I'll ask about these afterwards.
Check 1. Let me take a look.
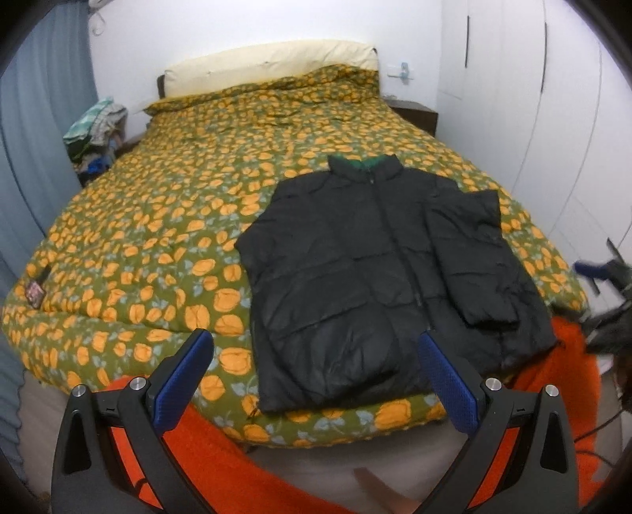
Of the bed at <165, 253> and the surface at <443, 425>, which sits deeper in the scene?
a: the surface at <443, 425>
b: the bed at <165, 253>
a
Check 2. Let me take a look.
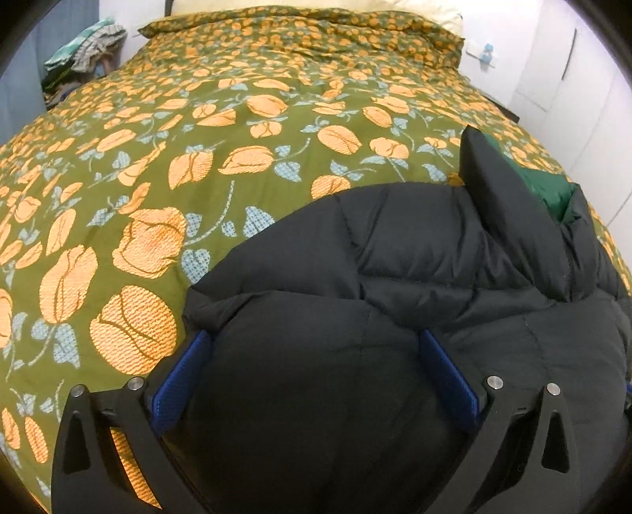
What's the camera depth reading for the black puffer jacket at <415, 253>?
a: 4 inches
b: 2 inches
a
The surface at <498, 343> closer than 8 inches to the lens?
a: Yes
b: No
a
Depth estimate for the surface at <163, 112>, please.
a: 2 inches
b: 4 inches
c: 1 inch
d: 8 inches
d
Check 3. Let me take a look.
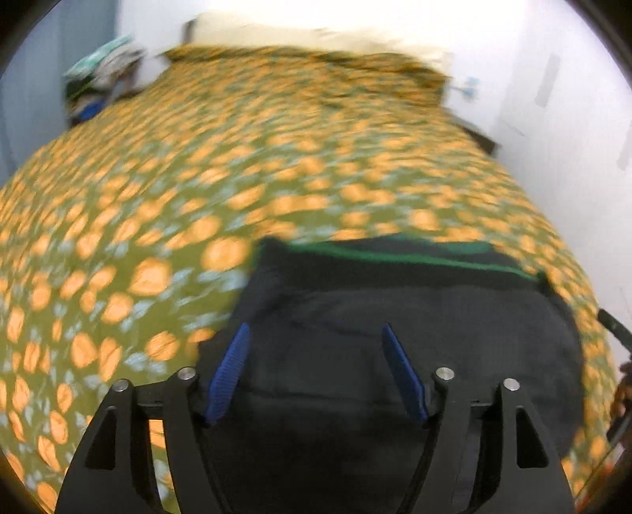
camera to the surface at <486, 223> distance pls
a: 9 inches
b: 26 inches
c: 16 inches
c
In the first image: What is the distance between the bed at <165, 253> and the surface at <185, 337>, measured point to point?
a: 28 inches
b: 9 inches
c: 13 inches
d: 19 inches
b
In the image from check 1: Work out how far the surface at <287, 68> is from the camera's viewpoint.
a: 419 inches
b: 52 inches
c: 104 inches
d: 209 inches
b
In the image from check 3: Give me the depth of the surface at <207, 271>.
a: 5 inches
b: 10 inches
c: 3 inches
b
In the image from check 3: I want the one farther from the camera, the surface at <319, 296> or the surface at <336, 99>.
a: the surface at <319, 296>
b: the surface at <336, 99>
b
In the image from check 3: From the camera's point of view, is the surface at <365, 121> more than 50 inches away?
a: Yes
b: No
b
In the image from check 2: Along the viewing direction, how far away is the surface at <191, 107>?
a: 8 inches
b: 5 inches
a
